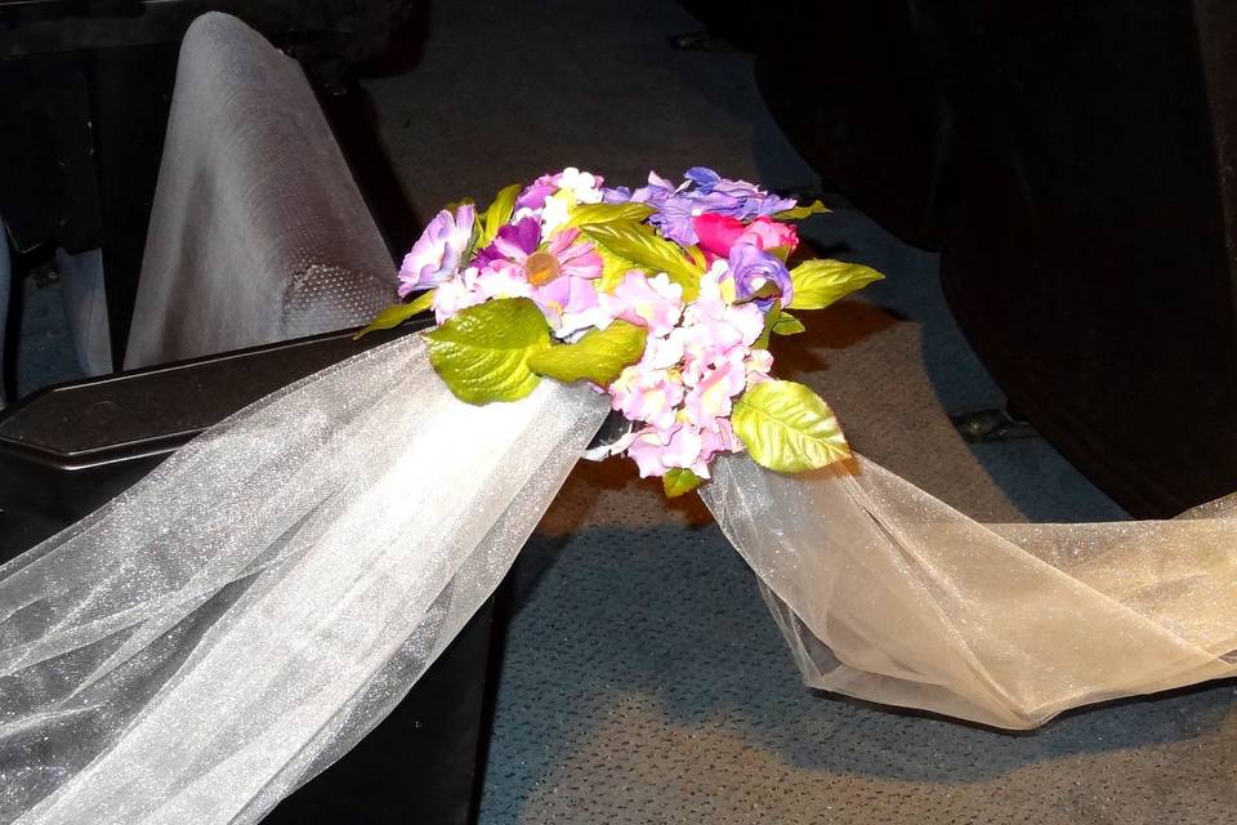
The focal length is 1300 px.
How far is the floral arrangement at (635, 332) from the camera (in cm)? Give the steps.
Endpoints: (390, 306), (851, 456)
Actual size ≈ 28.7 cm
Apparent size = √((851 - 390)² + (456 - 306)²) = 485 px
Depth = focal length · actual size / apparent size = 1300 · 28.7 / 485 = 76.9 cm
